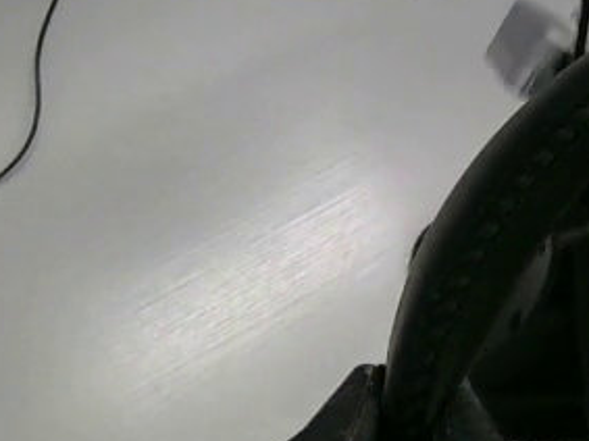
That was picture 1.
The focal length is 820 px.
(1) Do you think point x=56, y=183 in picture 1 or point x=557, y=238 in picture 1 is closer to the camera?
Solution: point x=557, y=238 in picture 1
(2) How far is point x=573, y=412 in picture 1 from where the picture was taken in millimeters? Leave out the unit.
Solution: 293
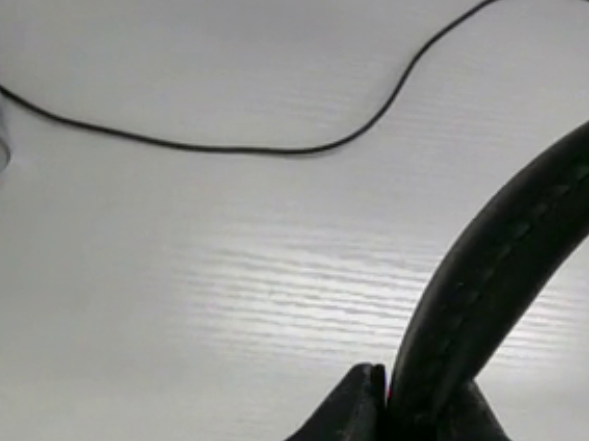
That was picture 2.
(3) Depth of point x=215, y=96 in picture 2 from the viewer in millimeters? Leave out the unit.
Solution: 397
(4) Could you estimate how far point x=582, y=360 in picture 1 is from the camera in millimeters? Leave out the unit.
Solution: 278
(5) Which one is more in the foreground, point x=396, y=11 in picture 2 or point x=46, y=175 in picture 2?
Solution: point x=46, y=175 in picture 2
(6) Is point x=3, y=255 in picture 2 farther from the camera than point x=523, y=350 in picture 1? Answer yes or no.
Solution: Yes
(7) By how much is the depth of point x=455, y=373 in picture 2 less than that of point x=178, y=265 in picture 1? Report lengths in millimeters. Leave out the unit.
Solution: 384
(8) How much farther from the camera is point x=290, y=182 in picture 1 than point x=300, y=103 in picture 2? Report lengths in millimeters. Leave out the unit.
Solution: 124
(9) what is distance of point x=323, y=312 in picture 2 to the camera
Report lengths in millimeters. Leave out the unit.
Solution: 377
